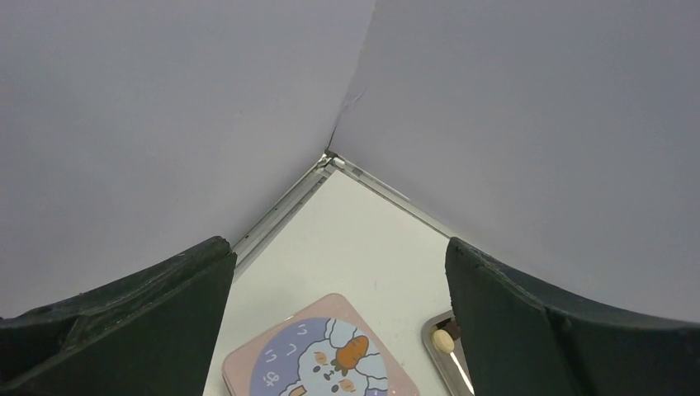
**Okay, the spot at (243, 18) versus the spot at (426, 163): which one's closer to the camera?**
spot at (243, 18)

**Say the depth of the spot at (137, 64). [m] Number only.**
0.242

**I want to know how far the spot at (196, 157) is from the camera. [m] Number only.**
0.372

**So how far away from us is the spot at (497, 293) in this picture in m? Number only.**
0.096

**please estimate depth for the spot at (607, 239)
[m] Number only.**
0.620

